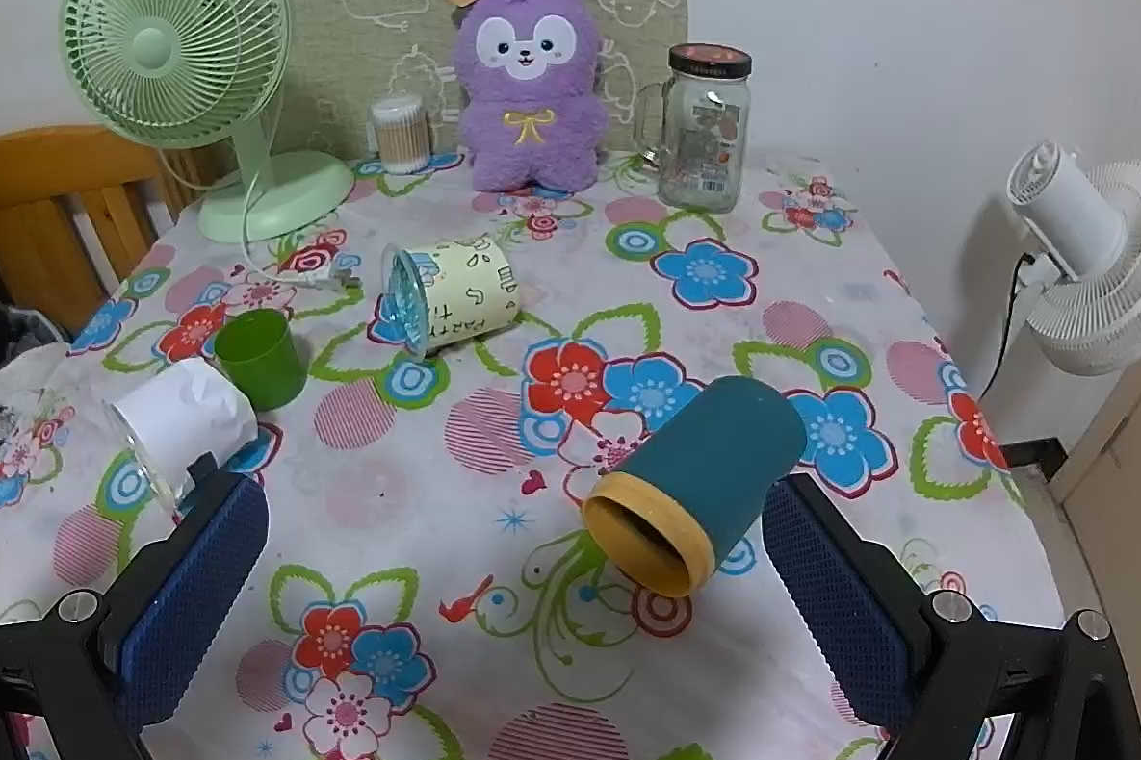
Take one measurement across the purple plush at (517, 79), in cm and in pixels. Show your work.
Physical size ≈ 12.3 cm
Edge pixels: (463, 84), (595, 72)
Size in the image = √((595 - 463)² + (84 - 72)²) = 133 px
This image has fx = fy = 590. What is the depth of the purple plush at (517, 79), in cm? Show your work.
Distance = focal length · physical size / size in the image = 590 · 12.3 / 133 = 54.6 cm
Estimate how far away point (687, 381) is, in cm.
35.5
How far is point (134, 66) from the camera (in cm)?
37.4
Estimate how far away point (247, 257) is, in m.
0.501
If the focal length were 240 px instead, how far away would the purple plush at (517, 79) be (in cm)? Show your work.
Distance = focal length · physical size / size in the image = 240 · 12.3 / 133 = 22.2 cm
